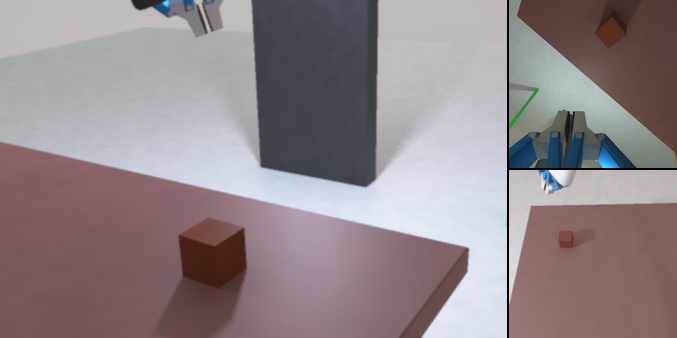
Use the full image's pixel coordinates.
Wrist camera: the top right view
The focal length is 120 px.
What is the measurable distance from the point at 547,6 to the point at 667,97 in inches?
15.91

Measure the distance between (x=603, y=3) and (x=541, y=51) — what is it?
3.475ft

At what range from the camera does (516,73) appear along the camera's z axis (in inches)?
58.25

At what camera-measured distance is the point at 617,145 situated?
2.40 metres

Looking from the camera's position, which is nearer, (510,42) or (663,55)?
(663,55)

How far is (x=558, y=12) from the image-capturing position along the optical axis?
255 mm

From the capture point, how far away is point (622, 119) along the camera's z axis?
5.434 feet

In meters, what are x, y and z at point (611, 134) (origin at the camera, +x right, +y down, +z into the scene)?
(0.320, 0.910, 2.101)

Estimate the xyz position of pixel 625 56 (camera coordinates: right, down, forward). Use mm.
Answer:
(81, -70, 296)

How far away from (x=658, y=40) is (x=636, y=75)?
0.338 ft

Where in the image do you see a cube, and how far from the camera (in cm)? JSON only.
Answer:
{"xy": [611, 30], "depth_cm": 21.8}

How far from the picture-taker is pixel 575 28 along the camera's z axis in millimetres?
273

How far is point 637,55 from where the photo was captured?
0.944 ft

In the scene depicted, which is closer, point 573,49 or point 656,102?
point 573,49

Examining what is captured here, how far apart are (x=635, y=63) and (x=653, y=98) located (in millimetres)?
147

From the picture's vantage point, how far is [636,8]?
22.3 centimetres

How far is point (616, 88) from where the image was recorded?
0.38m

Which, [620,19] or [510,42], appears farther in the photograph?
[510,42]
